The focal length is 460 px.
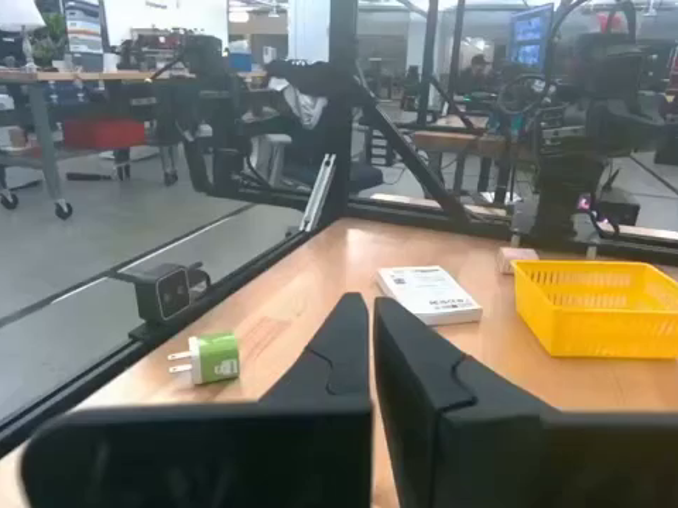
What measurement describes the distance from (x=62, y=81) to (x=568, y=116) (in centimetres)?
288.6

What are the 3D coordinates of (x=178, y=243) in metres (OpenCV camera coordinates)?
(-0.928, -0.062, 2.644)

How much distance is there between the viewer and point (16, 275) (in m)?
2.174

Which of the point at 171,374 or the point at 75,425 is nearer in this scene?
the point at 75,425

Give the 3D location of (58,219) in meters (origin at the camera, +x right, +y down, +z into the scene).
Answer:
(-1.839, -0.227, 2.969)

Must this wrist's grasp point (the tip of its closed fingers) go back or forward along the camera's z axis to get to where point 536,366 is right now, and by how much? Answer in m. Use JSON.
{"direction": "forward", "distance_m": 0.305}

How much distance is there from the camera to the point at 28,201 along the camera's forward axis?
3.318 meters

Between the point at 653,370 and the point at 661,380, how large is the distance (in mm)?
16

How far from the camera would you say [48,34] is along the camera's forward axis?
2.739 metres

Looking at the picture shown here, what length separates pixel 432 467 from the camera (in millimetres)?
66

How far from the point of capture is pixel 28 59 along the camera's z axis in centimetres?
267.7

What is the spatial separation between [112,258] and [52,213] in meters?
1.055

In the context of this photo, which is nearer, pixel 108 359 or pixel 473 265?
pixel 108 359

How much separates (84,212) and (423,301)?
3222 mm

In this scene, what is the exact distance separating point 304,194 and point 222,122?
0.199m

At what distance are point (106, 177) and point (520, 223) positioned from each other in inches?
161.72

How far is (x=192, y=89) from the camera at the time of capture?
719 mm

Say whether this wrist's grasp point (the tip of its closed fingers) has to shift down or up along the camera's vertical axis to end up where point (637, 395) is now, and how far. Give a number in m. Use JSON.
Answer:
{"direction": "down", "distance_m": 0.099}

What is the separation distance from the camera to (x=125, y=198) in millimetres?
3485

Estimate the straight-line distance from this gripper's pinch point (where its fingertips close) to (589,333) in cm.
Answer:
36.9

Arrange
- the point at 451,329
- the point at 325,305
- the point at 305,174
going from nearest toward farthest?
the point at 451,329 → the point at 325,305 → the point at 305,174

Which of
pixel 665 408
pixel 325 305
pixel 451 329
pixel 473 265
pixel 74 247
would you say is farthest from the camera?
pixel 74 247

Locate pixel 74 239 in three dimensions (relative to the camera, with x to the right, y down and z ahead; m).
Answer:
(-1.552, -0.087, 2.656)

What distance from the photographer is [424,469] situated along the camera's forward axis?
0.070 m

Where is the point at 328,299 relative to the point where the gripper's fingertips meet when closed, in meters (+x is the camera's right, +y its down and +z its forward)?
(-0.021, 0.034, 0.410)

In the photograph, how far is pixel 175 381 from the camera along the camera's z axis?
1.214 ft

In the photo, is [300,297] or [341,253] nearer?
[300,297]
